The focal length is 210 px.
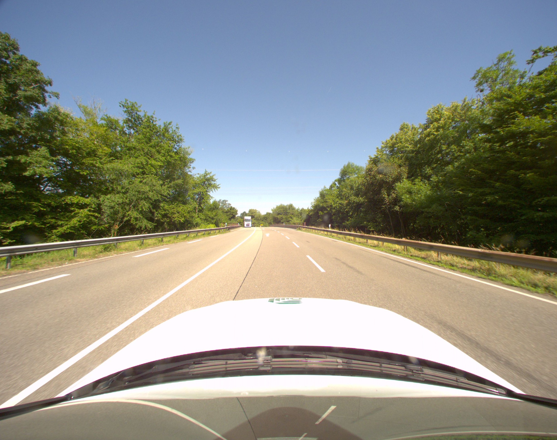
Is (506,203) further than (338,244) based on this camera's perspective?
No

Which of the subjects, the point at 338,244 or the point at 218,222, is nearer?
the point at 338,244

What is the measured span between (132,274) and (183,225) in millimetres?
32296

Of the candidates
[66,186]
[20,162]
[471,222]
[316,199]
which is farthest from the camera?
[316,199]

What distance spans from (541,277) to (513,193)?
4.56 meters

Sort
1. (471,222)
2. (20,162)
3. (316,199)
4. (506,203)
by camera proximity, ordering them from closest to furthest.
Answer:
1. (506,203)
2. (471,222)
3. (20,162)
4. (316,199)

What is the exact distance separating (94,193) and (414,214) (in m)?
27.8

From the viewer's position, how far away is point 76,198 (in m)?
16.1

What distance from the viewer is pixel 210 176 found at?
143 ft

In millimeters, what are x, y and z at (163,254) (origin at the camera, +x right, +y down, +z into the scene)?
(-5608, 1662, 9827)

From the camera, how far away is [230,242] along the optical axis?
15141 mm

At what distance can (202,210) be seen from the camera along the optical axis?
43114 millimetres

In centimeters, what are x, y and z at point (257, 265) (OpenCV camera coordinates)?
(-83, 158, 712)

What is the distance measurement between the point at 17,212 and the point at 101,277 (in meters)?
14.2

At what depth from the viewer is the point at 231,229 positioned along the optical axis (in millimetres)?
37367

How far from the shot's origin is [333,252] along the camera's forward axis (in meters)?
9.98

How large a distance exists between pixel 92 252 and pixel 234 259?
8268 mm

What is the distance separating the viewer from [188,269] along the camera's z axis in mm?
6651

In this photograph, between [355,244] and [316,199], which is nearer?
[355,244]

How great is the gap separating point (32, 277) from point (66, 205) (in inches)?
559

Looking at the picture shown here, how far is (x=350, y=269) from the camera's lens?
249 inches

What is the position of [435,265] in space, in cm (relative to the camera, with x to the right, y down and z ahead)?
(509, 152, 695)

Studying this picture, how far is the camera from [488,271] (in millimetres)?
5949
